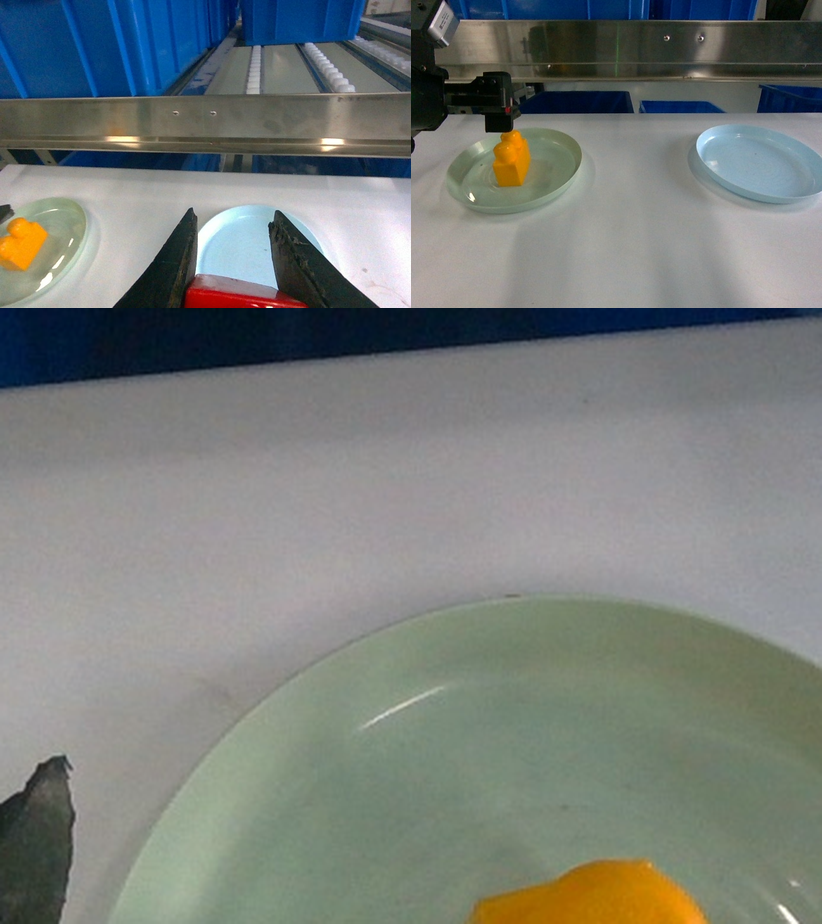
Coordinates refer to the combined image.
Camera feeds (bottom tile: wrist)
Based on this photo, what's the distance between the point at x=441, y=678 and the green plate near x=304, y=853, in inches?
Around 1.9 inches
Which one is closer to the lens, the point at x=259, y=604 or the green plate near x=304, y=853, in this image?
The green plate near x=304, y=853
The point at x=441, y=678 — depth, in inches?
Around 8.4 inches
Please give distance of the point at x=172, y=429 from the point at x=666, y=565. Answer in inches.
Around 5.4 inches
